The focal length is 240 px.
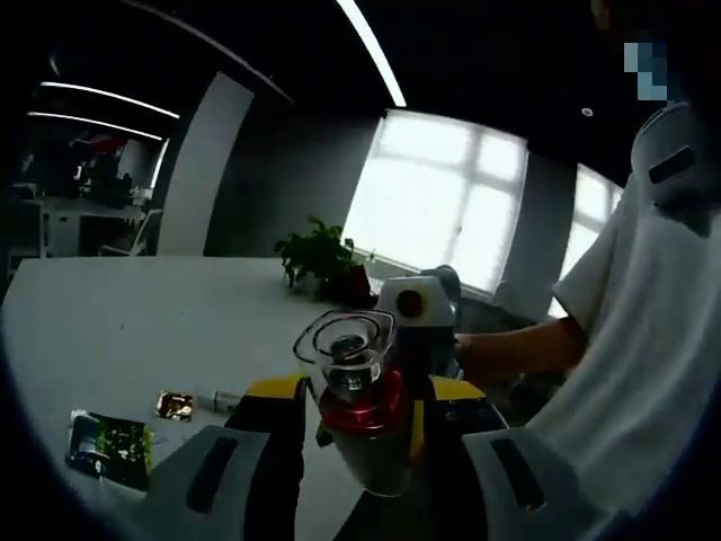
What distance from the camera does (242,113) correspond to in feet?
7.451

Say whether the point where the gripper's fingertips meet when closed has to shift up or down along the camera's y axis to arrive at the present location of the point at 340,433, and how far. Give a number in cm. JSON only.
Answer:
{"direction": "down", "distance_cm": 4.6}

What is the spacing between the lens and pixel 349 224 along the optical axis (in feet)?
8.842

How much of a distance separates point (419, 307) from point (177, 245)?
303.5 centimetres

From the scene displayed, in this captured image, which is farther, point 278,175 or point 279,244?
point 278,175

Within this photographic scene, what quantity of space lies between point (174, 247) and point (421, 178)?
117.15 inches

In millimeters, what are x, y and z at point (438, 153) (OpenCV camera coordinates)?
(809, -1281, 2323)

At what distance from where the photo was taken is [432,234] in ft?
7.875

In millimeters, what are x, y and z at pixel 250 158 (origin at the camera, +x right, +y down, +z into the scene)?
(-1767, -1720, 3079)

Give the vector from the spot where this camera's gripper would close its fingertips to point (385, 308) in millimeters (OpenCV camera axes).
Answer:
(22, -15, 96)

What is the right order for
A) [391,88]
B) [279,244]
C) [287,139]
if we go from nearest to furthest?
1. [279,244]
2. [391,88]
3. [287,139]

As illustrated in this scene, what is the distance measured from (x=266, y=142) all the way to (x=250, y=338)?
342.4 centimetres

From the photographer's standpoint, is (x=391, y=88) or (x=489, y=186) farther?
(x=489, y=186)

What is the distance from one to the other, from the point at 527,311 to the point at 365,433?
2.535 m

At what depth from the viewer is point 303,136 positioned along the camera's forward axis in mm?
2810

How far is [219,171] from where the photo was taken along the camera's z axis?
238.3 cm

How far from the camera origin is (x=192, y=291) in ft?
2.207

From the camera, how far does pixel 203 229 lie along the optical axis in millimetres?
2483

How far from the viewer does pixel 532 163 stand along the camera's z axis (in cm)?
192.0

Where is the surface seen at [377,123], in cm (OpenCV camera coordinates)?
(15.2, -178.0, 250.5)

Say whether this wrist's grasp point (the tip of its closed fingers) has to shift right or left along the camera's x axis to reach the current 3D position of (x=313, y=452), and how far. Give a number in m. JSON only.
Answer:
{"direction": "left", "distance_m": 0.079}

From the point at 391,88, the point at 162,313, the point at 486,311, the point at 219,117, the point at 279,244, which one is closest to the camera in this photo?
the point at 162,313

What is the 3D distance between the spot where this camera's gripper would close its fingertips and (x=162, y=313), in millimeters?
650

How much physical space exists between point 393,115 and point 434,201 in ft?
4.026

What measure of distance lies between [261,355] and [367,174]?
248.3 cm

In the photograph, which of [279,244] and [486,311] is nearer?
[279,244]

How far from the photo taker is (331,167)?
8.848 ft
